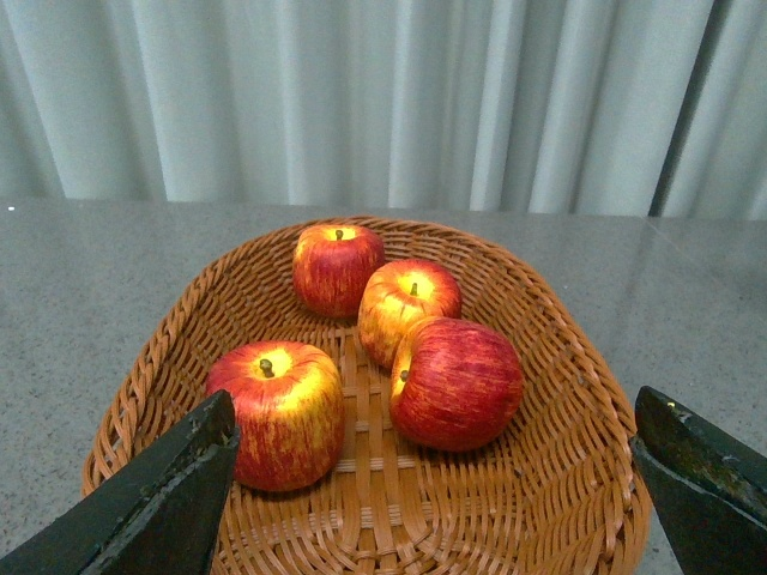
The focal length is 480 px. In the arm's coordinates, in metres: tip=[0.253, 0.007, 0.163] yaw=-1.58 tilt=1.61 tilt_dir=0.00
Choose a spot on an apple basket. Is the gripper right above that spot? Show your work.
Apple basket: pixel (549, 500)
Where the gripper would land: below the picture
Error right in the picture: about 0.072 m
Error up in the picture: about 0.073 m
Picture right, in the arm's axes = (cos(yaw), sin(yaw)) = (cos(-1.58), sin(-1.58)) = (-0.009, -1.000)
Picture up, in the arm's axes = (-sin(yaw), cos(yaw)) = (1.000, -0.009)
Move = error right * picture right + error up * picture up = 0.072 * (-0.009, -1.000) + 0.073 * (1.000, -0.009) = (0.072, -0.073) m
Target = tip + move = (0.253, 0.007) + (0.072, -0.073) = (0.325, -0.066) m
Length of the move = sqrt(0.072^2 + (-0.073)^2) = 0.103 m
Lined up (within 0.02 m)? 0.103 >= 0.02, so no
